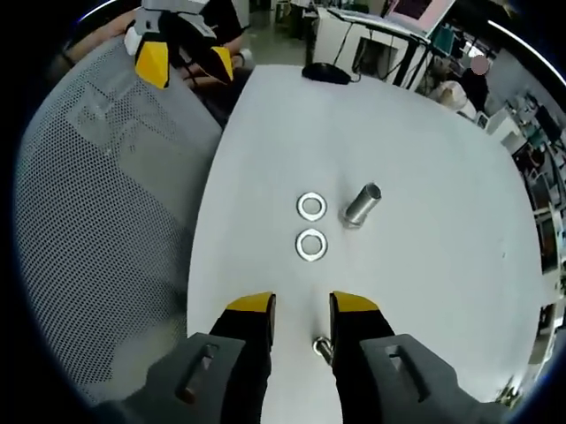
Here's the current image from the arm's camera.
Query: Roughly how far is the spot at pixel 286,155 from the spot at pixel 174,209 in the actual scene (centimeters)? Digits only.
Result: 16.9
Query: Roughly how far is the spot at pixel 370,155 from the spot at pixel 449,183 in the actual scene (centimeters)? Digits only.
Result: 17.9
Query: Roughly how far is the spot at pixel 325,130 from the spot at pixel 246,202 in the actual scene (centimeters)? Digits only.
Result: 17.0
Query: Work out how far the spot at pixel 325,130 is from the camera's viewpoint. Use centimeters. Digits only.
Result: 27.7
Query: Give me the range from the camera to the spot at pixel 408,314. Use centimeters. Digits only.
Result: 17.3
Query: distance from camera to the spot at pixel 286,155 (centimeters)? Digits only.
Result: 25.2
